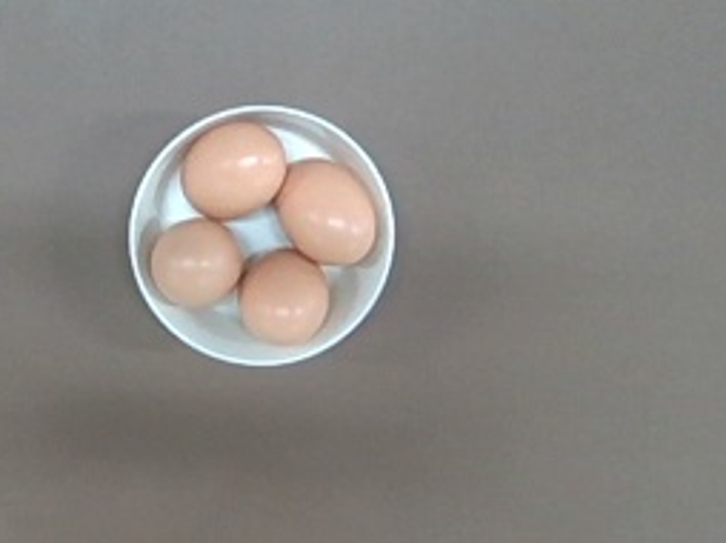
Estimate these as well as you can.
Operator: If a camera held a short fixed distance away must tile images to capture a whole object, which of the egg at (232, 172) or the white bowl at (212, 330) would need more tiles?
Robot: the white bowl
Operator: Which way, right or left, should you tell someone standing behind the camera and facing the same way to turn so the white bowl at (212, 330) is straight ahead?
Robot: left
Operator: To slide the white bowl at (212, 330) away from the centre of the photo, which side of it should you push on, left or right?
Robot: right
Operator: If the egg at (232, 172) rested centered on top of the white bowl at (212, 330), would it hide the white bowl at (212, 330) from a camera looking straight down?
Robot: no
